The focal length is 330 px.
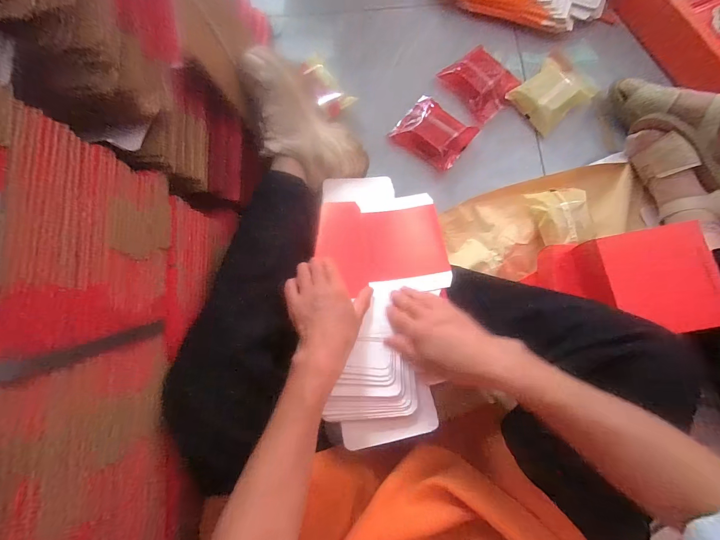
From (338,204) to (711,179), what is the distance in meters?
0.586

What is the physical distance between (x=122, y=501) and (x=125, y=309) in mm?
165

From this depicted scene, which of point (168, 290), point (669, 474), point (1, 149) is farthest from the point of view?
point (168, 290)

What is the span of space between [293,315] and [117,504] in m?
0.217

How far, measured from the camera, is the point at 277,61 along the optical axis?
506 mm

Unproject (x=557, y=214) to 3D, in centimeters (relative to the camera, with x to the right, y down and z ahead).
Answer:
(31.8, -8.9, 53.6)

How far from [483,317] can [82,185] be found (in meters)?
0.427

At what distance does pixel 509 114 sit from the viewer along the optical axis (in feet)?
2.044

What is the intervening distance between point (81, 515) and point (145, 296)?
0.595 feet

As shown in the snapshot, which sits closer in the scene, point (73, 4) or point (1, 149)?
point (1, 149)

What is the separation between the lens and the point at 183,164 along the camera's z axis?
1.347 ft

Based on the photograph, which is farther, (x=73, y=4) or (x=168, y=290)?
(x=168, y=290)

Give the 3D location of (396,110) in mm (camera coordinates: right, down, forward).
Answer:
(71, -308, 643)

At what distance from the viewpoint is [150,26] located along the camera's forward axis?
33.7 centimetres

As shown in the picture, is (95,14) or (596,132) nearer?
(95,14)

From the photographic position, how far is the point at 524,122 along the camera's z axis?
0.626 m

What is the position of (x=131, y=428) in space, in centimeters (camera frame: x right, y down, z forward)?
(-20.7, 14.3, 30.2)

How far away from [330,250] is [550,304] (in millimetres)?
276

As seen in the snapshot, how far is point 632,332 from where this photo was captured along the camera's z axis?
1.030 feet

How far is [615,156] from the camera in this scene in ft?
1.914

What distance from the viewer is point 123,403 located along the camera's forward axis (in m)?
0.295

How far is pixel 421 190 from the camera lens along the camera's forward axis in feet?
1.981

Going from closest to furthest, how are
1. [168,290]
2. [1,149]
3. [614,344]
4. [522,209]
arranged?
[1,149] → [614,344] → [168,290] → [522,209]
